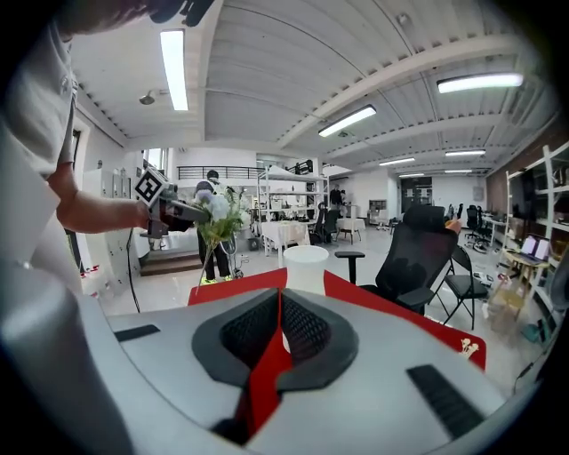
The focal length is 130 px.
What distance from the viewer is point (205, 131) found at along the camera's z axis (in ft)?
8.064

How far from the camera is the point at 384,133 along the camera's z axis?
251.6 cm

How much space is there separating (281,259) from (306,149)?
3509 mm

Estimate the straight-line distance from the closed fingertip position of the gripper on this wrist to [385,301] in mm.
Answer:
480

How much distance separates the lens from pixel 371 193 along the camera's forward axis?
5.125m

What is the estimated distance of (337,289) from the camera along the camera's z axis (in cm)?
46.4

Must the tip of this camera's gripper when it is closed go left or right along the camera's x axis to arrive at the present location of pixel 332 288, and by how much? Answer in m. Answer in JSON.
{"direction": "right", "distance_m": 0.206}

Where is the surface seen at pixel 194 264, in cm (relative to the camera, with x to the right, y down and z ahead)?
(-174.6, 80.3, 236.2)

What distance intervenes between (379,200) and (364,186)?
0.898 meters

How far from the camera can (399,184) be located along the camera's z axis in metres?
4.934

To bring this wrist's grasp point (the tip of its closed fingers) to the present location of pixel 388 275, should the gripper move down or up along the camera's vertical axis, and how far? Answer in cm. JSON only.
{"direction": "down", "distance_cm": 34.0}

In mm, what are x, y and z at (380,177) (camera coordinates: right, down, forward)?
(4159, -1990, 4763)

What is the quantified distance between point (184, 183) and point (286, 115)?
6727mm

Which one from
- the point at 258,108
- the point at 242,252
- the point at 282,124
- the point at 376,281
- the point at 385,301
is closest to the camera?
the point at 385,301

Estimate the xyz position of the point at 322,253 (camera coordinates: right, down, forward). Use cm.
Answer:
(7.0, 5.0, 22.2)

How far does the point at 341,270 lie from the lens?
2.181 meters

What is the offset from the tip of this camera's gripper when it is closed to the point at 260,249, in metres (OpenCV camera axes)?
(-0.543, 0.614, 3.426)

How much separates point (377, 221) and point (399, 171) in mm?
2519

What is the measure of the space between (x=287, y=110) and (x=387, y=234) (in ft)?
16.440

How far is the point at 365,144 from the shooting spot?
3.083 m

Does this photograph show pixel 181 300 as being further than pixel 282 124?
No

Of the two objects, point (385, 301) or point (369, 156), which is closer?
point (385, 301)

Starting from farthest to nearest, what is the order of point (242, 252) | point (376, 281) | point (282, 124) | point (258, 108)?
point (242, 252), point (282, 124), point (258, 108), point (376, 281)

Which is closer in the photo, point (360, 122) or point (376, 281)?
point (376, 281)

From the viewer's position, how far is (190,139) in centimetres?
239.9

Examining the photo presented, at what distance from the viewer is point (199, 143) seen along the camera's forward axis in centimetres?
256.9

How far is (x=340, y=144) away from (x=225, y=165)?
568.5 centimetres
